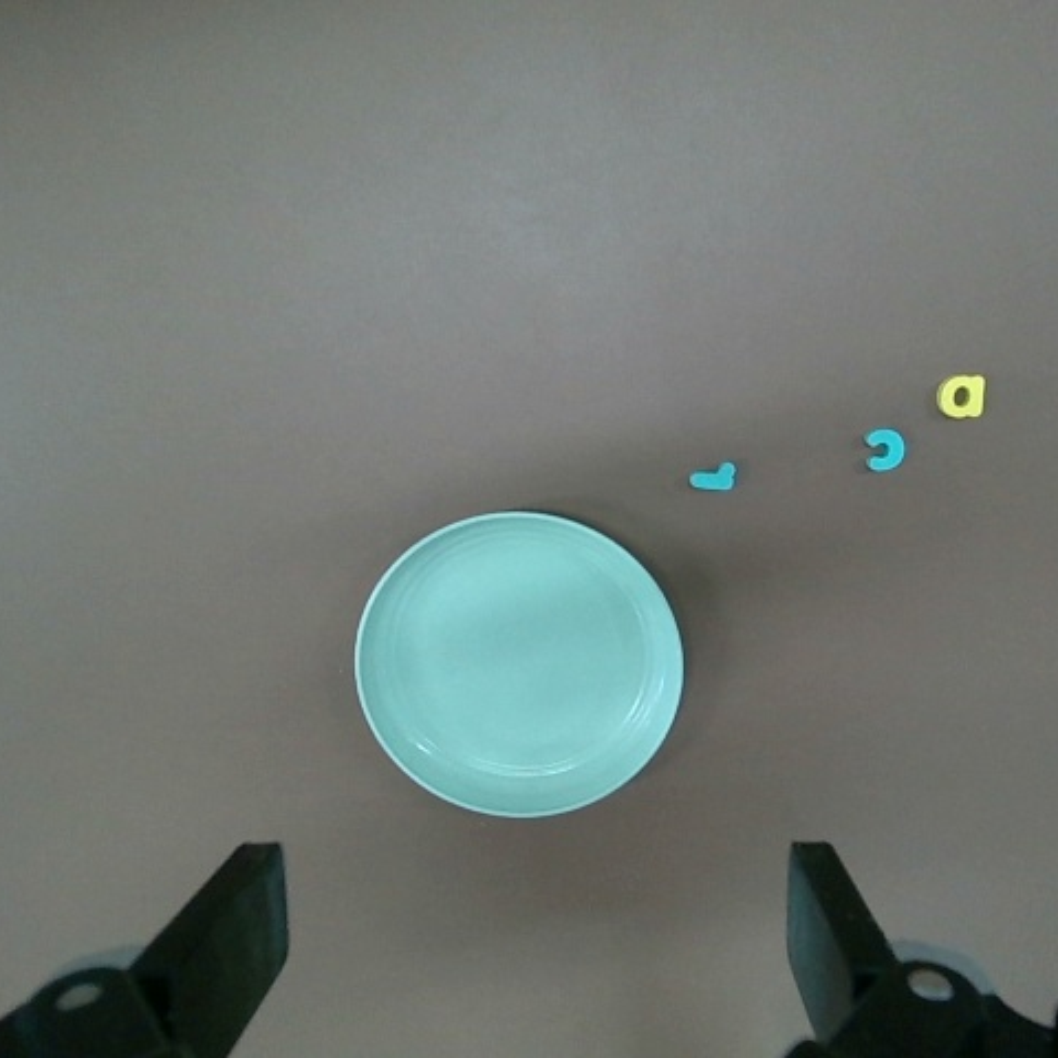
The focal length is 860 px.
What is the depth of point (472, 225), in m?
0.478
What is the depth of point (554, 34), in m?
0.454
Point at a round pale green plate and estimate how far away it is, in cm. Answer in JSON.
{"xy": [521, 655], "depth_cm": 53.7}
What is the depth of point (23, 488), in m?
0.514
